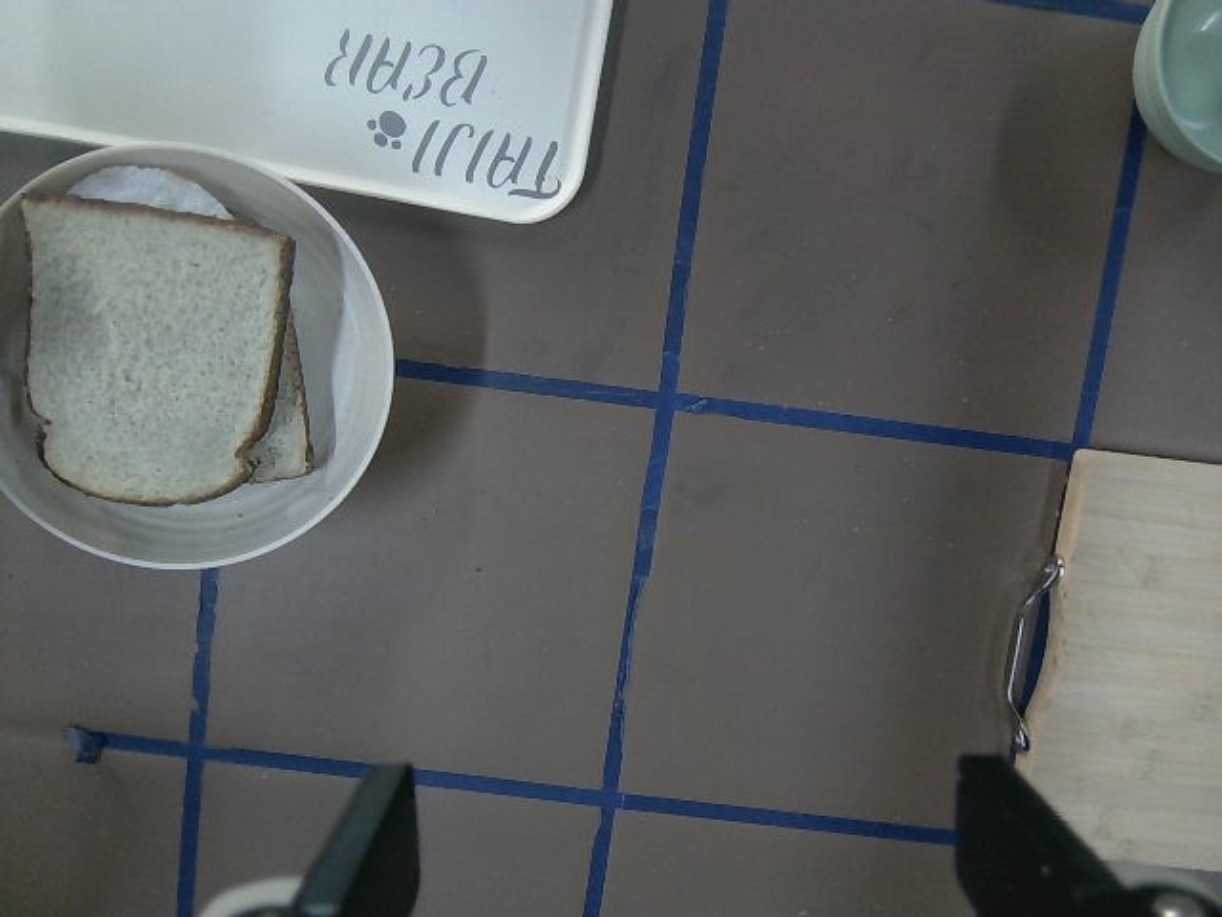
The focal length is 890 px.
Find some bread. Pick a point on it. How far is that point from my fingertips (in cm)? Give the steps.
Where the fingertips would meet: pixel (680, 778), depth ~ 16.0 cm
Bread: pixel (159, 306), depth ~ 40.2 cm
Ahead = object depth - fingertip depth = 40.2 - 16.0 = 24.2 cm
Right of the fingertips ~ -21.8 cm
Down from the fingertips ~ -12.6 cm
Distance = sqrt(ahead**2 + right**2 + down**2) = sqrt(24.2**2 + (-21.8)**2 + (-12.6)**2) = 34.9 cm
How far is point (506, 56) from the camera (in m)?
0.470
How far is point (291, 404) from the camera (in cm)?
43.9
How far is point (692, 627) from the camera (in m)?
0.513
